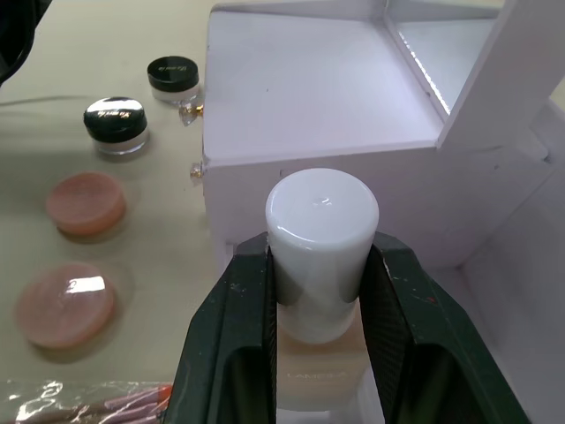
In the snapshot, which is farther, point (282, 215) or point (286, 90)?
point (286, 90)

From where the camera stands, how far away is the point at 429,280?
0.069 metres

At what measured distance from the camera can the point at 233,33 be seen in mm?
229

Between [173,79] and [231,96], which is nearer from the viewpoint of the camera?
[231,96]

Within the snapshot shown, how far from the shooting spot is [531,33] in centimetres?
11.7

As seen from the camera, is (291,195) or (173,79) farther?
(173,79)

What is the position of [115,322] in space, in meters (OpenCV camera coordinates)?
(-0.108, 0.074, 0.221)

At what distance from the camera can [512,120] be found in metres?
0.147

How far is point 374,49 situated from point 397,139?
9.4cm

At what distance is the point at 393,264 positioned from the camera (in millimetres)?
74

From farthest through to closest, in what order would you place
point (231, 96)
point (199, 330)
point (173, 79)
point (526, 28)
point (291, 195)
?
point (173, 79), point (231, 96), point (526, 28), point (291, 195), point (199, 330)

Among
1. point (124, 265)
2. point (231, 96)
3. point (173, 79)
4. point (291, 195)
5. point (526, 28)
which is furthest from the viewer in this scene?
point (173, 79)

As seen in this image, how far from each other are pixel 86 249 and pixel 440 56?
0.904 ft

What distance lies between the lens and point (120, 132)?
302mm

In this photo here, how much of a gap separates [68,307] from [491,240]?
0.883ft

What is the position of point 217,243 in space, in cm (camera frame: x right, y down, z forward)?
(-3.7, 1.9, 19.3)

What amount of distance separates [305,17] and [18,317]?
27.5cm

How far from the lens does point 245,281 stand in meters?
0.072

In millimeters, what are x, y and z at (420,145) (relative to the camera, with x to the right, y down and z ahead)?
(61, -28, 155)

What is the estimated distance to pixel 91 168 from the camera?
0.300m

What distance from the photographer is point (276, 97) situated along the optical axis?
0.614 ft

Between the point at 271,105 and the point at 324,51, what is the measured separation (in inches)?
2.77
